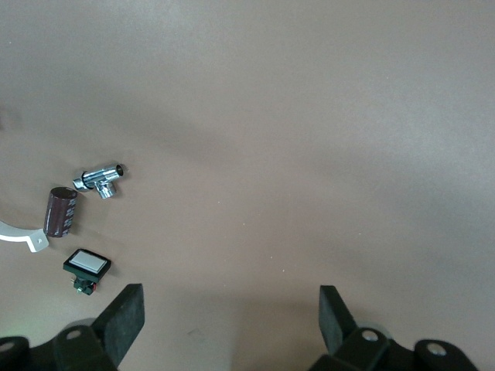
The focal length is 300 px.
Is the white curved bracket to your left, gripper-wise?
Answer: yes
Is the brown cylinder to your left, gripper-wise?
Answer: yes
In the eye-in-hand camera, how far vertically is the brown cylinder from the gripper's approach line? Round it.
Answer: up 2 cm
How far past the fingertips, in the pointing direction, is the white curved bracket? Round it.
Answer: 23 cm
